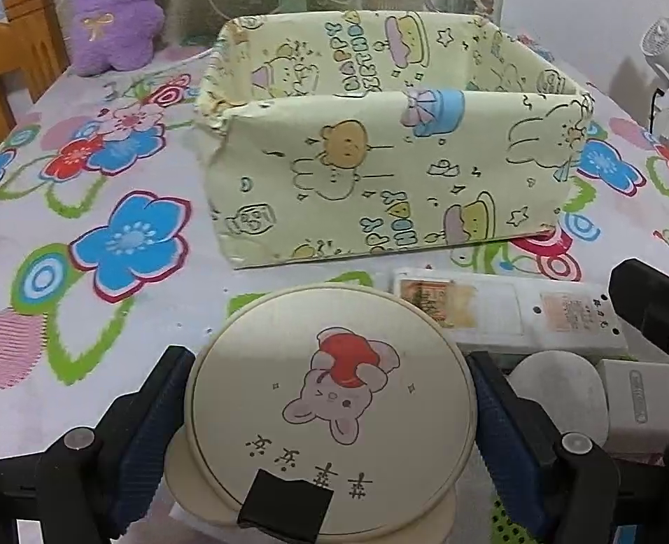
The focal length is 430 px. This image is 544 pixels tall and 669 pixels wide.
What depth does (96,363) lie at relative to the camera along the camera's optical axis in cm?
19.4

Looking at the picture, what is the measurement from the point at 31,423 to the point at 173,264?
123mm

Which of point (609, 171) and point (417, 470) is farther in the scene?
point (609, 171)

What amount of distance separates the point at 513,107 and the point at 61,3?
64.4 centimetres

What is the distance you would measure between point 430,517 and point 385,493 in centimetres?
1.2

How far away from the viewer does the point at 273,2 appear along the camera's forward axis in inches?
20.59

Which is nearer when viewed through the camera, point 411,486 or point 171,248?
point 411,486

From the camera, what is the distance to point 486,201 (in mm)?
214

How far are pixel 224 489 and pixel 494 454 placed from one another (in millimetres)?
61

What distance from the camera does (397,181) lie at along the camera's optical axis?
0.645ft

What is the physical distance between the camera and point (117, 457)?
2.70 inches

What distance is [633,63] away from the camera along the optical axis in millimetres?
657

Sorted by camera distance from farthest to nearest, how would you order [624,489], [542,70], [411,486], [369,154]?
[542,70], [369,154], [411,486], [624,489]

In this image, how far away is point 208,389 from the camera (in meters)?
0.102

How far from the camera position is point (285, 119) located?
0.163 meters

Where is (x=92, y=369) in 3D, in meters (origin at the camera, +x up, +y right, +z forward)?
(-0.052, -0.123, 0.192)

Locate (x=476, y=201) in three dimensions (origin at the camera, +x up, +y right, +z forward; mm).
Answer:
(36, 74, 214)

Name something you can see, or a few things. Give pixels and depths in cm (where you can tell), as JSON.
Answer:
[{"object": "patterned box", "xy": [390, 141], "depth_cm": 17.8}, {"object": "round cream mirror", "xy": [331, 422]}]
